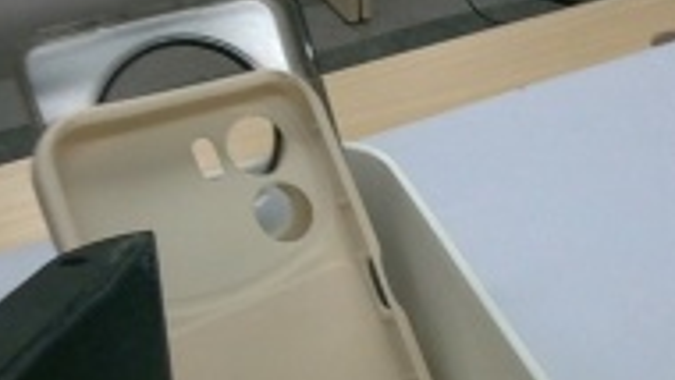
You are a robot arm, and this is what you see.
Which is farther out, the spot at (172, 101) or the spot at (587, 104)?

the spot at (587, 104)

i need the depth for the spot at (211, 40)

approximately 22.6 centimeters

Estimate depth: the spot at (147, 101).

approximately 20.6 centimeters

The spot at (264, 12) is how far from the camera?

approximately 22.7 centimeters

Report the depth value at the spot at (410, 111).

approximately 46.0 centimeters

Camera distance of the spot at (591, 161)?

approximately 38.2 centimeters

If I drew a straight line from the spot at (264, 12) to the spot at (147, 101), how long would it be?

approximately 4.5 centimeters

